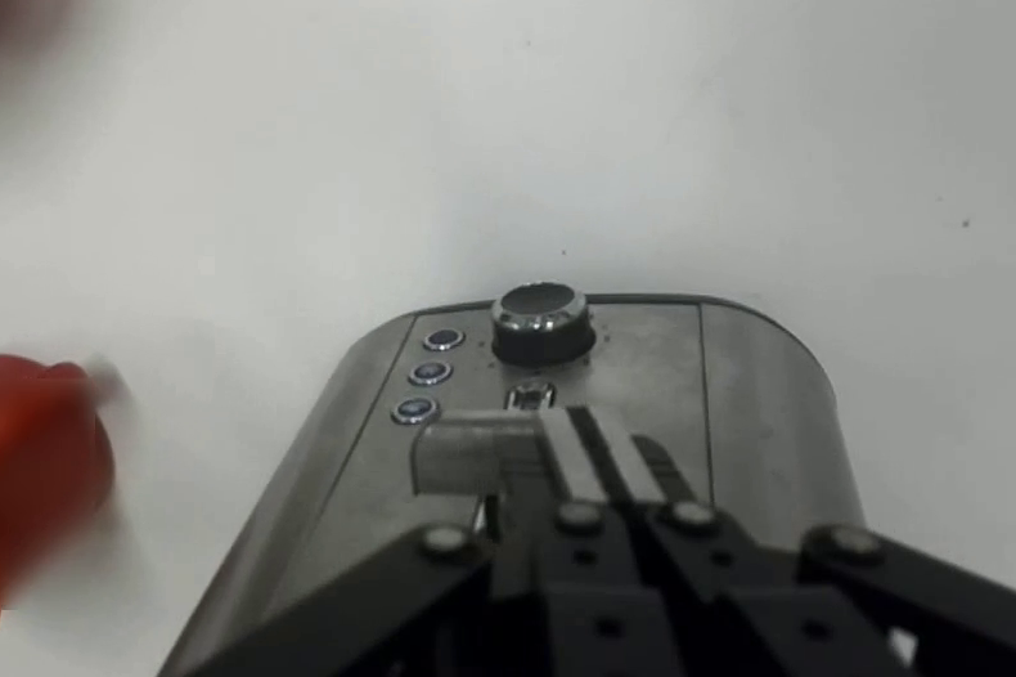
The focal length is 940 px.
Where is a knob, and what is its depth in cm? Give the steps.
Position in the image: (542, 324)
Endpoints: (493, 326), (591, 323)
Span in pixels = √((591 − 493)² + (326 − 323)²) = 98 px
True span ≈ 2.5 cm
Distance from the camera = focal length × true span / span in pixels = 940 × 2.5 / 98 = 24.0 cm
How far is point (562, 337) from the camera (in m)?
0.24
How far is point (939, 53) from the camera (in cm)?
24.7
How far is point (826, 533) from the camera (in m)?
0.12
